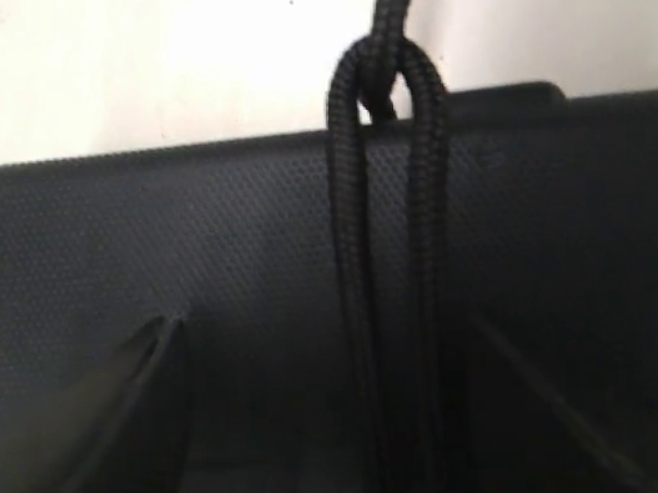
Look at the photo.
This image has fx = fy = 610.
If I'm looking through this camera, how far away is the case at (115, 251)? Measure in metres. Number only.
0.132

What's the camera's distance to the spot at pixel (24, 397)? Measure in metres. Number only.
0.136

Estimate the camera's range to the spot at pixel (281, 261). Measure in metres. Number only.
0.127

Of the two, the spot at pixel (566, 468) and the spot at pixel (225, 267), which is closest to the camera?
spot at pixel (566, 468)

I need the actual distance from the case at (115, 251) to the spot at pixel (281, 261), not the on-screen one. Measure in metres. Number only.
0.037

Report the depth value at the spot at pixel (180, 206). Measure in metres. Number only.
0.130

